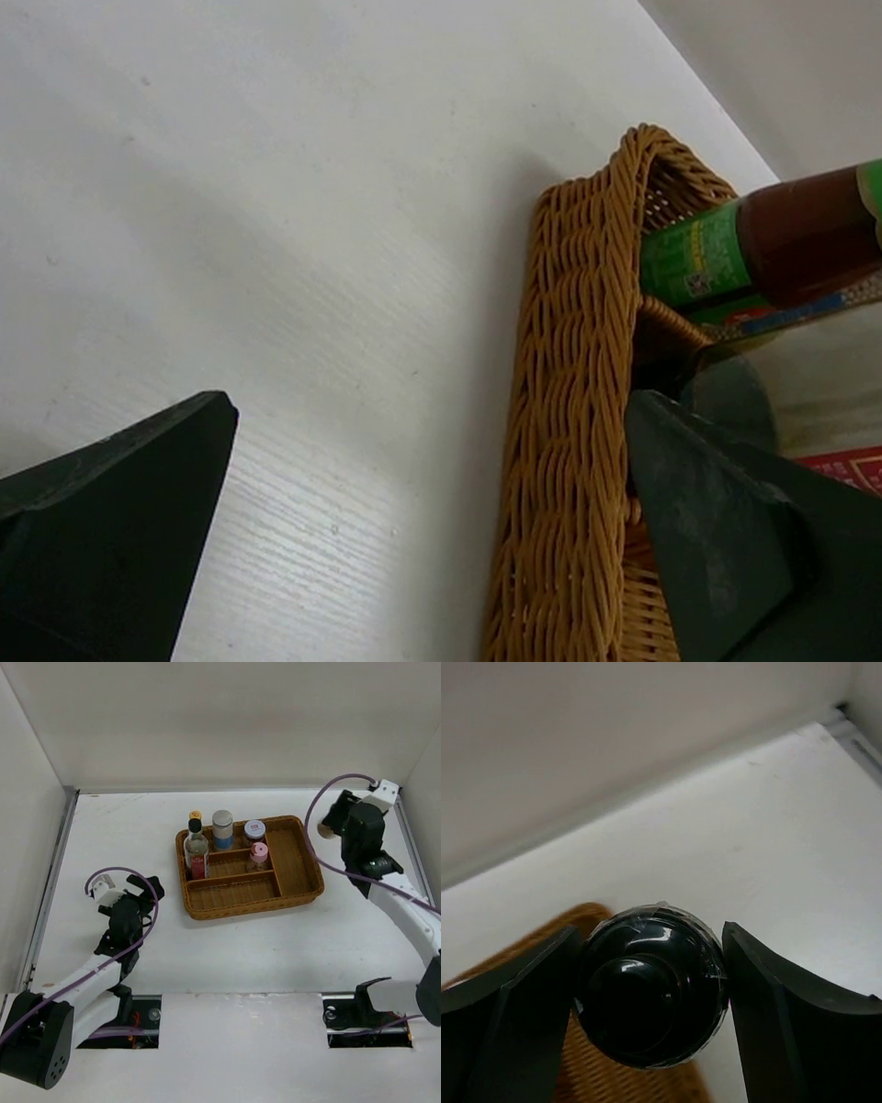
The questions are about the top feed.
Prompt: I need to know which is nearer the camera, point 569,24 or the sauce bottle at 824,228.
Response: the sauce bottle at 824,228

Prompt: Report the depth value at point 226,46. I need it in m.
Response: 0.250 m

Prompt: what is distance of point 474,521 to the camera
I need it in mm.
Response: 264 mm

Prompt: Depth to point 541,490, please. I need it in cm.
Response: 25.5 cm

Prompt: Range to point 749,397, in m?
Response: 0.235 m

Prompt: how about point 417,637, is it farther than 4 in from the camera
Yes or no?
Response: yes

